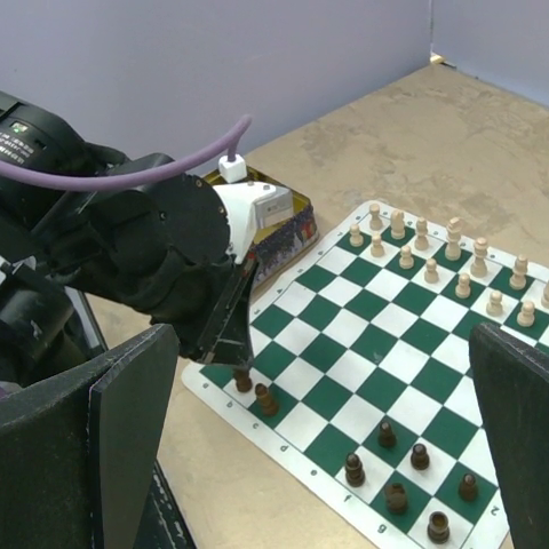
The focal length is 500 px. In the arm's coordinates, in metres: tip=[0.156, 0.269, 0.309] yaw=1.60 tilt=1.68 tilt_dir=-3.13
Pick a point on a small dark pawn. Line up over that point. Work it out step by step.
Small dark pawn: at (352, 463)
Where the gripper would land: below the picture
Error right in the picture ≈ -0.020 m
Error up in the picture ≈ 0.080 m
Picture right, in the arm's axes = (cos(yaw), sin(yaw)) = (cos(1.60), sin(1.60)) = (-0.029, 1.000)
Picture up, in the arm's axes = (-sin(yaw), cos(yaw)) = (-1.000, -0.029)
Move = error right × picture right + error up × picture up = -0.020 × (-0.029, 1.000) + 0.080 × (-1.000, -0.029) = (-0.079, -0.022) m
Target = tip + move = (0.156, 0.269) + (-0.079, -0.022) = (0.077, 0.247) m
Length of the move = √((-0.079)² + (-0.022)²) = 0.082 m
Lined up before the move (within 0.02 m)? 0.082 ≥ 0.02, so no
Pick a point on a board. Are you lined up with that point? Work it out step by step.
Board: at (359, 328)
Where the gripper would land: below the picture
Error right in the picture ≈ -0.010 m
Error up in the picture ≈ 0.240 m
Picture right, in the arm's axes = (cos(yaw), sin(yaw)) = (cos(1.60), sin(1.60)) = (-0.029, 1.000)
Picture up, in the arm's axes = (-sin(yaw), cos(yaw)) = (-1.000, -0.029)
Move = error right × picture right + error up × picture up = -0.010 × (-0.029, 1.000) + 0.240 × (-1.000, -0.029) = (-0.240, -0.017) m
Target = tip + move = (0.156, 0.269) + (-0.240, -0.017) = (-0.084, 0.252) m
Length of the move = √((-0.240)² + (-0.017)²) = 0.241 m
Lined up (within 0.02 m)? 0.241 ≥ 0.02, so no
